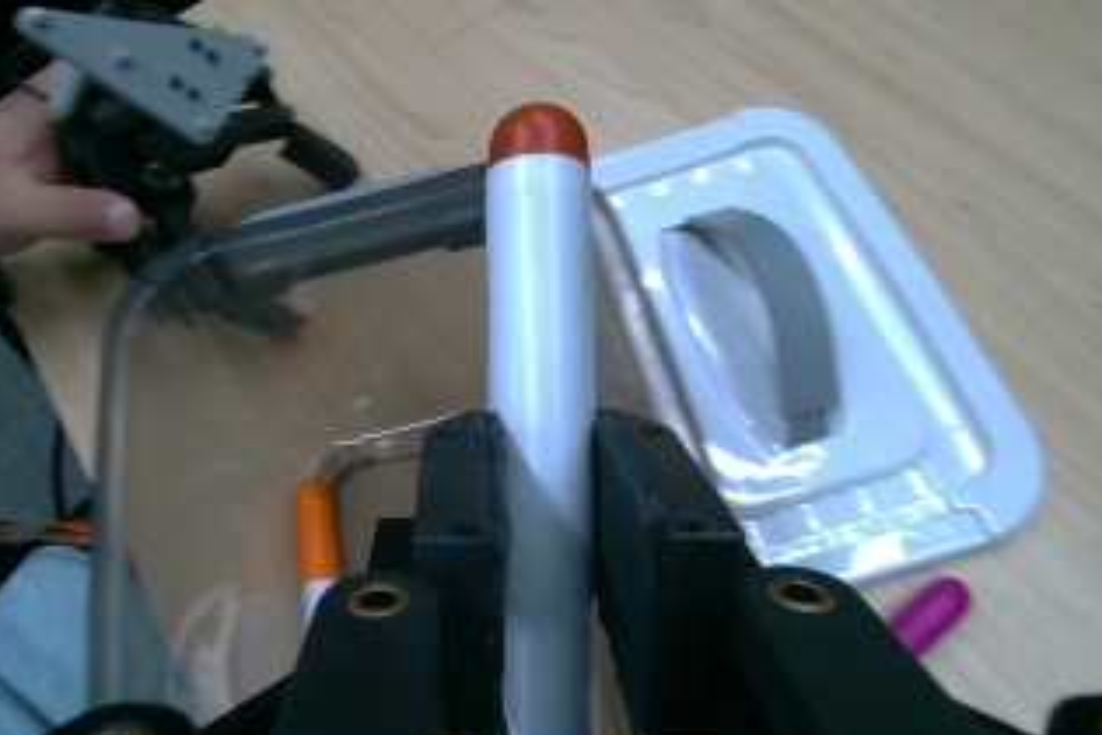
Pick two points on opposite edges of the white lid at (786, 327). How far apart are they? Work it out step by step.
Physical size: about 23.5 cm
Edge pixels: (666, 137), (932, 557)
Apparent size = sqrt((932 - 666)^2 + (557 - 137)^2) = 497 px
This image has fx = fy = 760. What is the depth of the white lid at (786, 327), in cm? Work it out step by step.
Depth = focal length * physical size / apparent size = 760 * 23.5 / 497 = 35.9 cm
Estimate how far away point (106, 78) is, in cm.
28.9
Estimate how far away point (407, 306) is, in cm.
38.4
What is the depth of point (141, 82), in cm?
29.6
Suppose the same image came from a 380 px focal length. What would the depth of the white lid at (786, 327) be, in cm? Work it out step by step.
Depth = focal length * physical size / apparent size = 380 * 23.5 / 497 = 18.0 cm
